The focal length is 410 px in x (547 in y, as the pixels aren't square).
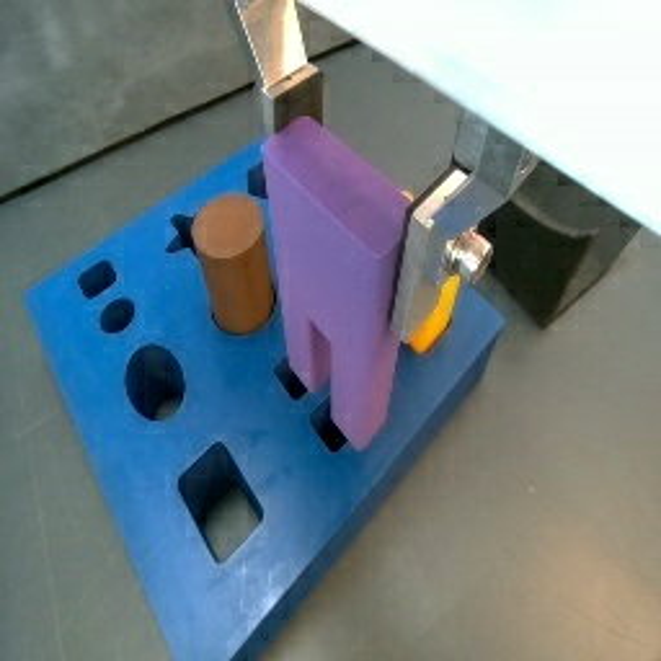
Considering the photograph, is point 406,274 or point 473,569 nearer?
point 406,274

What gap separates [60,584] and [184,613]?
10.6cm

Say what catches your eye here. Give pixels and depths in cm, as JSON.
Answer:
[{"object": "brown cylinder", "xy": [233, 267], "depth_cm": 22.0}]

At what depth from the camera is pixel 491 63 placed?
6.7cm

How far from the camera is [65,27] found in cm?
39.9

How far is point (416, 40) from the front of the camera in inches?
2.94

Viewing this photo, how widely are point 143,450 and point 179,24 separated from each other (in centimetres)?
37.7

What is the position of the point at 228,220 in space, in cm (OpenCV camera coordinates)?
(-5.3, -4.8, 22.9)

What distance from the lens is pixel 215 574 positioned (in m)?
0.191

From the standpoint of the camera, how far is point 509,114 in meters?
0.068

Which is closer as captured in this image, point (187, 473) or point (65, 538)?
point (187, 473)

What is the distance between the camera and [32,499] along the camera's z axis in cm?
25.9

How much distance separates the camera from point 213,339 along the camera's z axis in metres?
0.254

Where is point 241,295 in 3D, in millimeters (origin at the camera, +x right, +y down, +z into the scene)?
(-47, -16, 235)

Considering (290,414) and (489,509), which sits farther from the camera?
(489,509)

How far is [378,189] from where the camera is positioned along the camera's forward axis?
12.8cm

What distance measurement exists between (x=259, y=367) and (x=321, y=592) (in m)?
0.104

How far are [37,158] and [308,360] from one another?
1.222 ft
